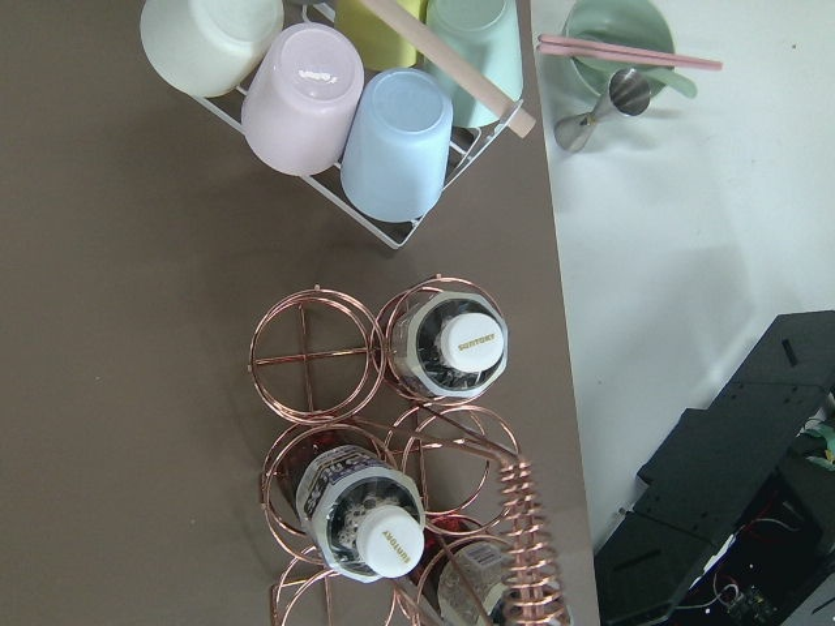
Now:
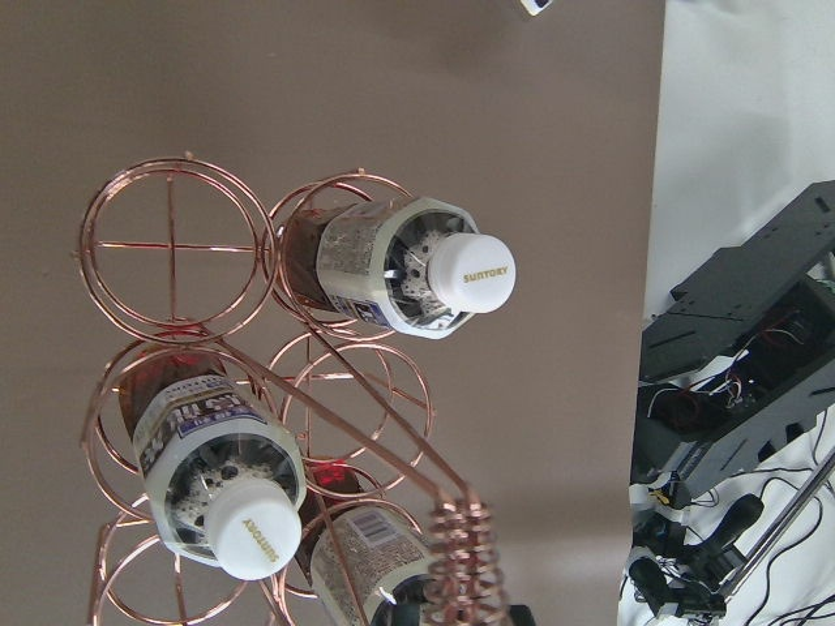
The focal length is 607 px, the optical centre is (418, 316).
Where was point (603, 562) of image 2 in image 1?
out of view
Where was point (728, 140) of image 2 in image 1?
[671, 285]
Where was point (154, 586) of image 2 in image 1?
out of view
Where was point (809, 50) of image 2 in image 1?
[747, 163]
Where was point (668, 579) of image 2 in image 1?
out of view
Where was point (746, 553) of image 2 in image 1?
out of view
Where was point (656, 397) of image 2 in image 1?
out of view
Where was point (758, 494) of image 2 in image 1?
out of view
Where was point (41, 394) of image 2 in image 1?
out of view
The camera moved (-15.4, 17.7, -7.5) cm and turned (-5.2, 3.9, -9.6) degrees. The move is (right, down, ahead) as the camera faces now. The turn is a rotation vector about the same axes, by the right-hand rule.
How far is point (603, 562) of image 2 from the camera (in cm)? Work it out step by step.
Match in image 1: out of view, so can't triangulate
Depth: about 65.2 cm
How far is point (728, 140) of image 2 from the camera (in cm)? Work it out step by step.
Match in image 1: (671, 285)
Lens distortion: small
Without the rotation = (671, 285) rotated by (5.2, -3.9, 9.6) degrees = (631, 270)
Parallax in y = 270 - 140 = 130 px
Pixels from centre = 270 - 316 = -46 px
Depth = (focal length * move down - pixels from centre * move ahead) / parallax = (607 * 17.7 - (-46) * (-7.5)) / 130 = (10743.9 - 345) / 130 = 10398.9 / 130 = 80.0 cm
